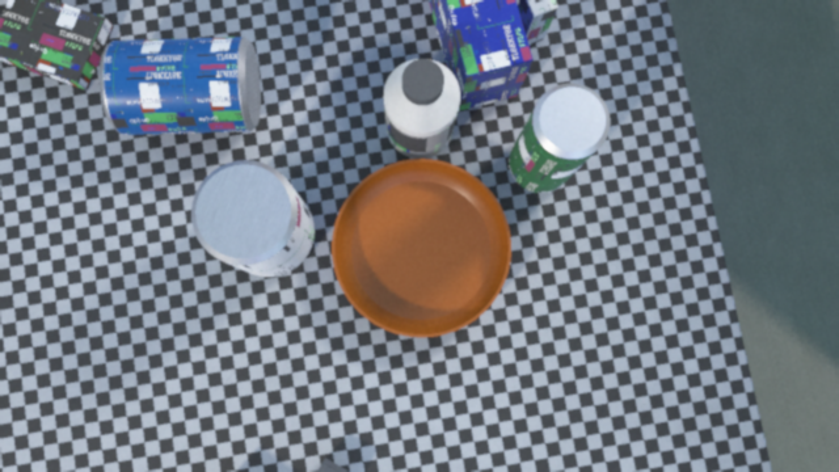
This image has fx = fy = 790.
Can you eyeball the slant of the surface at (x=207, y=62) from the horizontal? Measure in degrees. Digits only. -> 10
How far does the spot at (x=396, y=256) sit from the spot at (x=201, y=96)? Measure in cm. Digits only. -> 19.7
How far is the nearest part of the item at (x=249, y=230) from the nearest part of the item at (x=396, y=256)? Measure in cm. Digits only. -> 1.7
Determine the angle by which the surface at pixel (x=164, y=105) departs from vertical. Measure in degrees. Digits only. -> 49
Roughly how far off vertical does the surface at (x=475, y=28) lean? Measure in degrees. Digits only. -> 90
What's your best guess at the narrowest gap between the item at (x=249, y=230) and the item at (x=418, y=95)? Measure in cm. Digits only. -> 8.9
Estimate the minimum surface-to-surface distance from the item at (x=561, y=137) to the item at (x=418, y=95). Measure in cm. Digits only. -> 5.1
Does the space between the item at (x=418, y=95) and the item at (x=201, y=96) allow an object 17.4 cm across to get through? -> no
